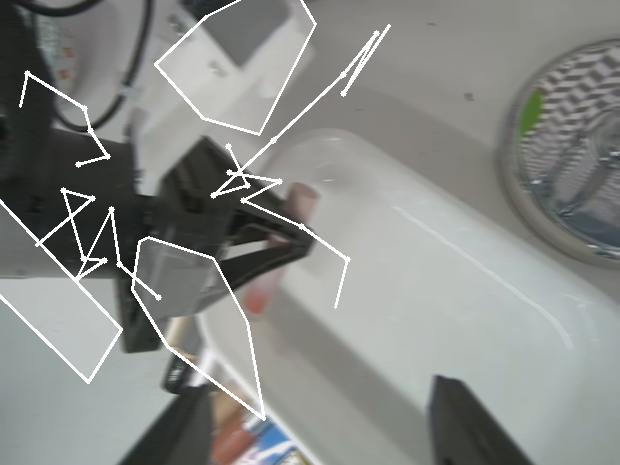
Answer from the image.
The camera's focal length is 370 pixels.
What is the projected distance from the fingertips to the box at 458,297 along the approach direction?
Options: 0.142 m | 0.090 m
0.142 m
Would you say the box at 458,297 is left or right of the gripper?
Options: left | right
right
